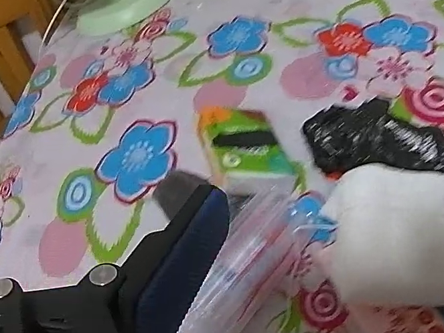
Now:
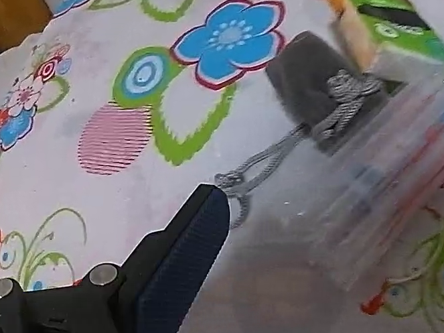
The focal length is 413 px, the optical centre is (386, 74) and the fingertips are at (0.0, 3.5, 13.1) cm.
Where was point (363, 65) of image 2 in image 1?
[220, 185]
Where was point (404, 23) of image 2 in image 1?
[252, 145]
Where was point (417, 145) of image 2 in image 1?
[257, 247]
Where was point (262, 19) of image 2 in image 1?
[160, 139]
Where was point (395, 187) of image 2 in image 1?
[245, 278]
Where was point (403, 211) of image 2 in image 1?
[256, 294]
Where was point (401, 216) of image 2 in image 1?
[255, 298]
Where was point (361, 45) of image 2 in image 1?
[216, 170]
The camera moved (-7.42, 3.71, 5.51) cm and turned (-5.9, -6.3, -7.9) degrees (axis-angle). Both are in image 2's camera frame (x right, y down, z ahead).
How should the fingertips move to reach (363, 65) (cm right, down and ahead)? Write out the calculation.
In image 1: (220, 185)
Lens distortion: too large to triangulate
Estimated depth ≈ 19.7 cm
Right of the camera = (x - centre x) · depth / focal length = (363 - 386) · 19.7 / 413 = -1.1 cm
Down from the camera = (y - centre y) · depth / focal length = (65 - 74) · 19.7 / 413 = -0.4 cm
Offset = (right, down, depth) - fingertips = (-1.1, -0.4, 19.7) - (0.0, 3.5, 13.1) = (-1.1, -3.9, 6.6) cm
Would closing now pinch that exact spot? no
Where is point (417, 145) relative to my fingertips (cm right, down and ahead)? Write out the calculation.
In image 1: (257, 247)
Lens distortion: too large to triangulate
Estimated depth ≈ 17.6 cm
Right of the camera = (x - centre x) · depth / focal length = (417 - 386) · 17.6 / 413 = 1.3 cm
Down from the camera = (y - centre y) · depth / focal length = (145 - 74) · 17.6 / 413 = 3.0 cm
Offset = (right, down, depth) - fingertips = (1.3, 3.0, 17.6) - (0.0, 3.5, 13.1) = (1.3, -0.5, 4.5) cm
Would closing now pinch that exact spot? no
